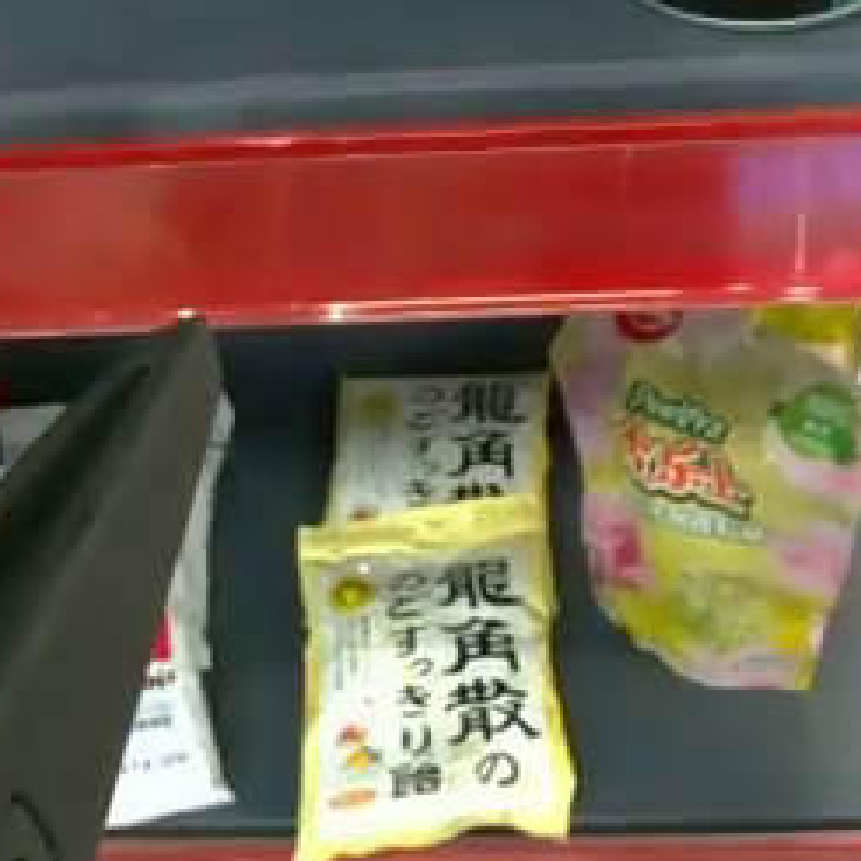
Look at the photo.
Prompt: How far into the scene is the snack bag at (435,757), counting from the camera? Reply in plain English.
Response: In this image, the depth of the snack bag at (435,757) is roughly 56.8 centimeters.

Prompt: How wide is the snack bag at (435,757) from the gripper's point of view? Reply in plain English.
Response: The real-world width of the snack bag at (435,757) is close to 12.8 centimeters.

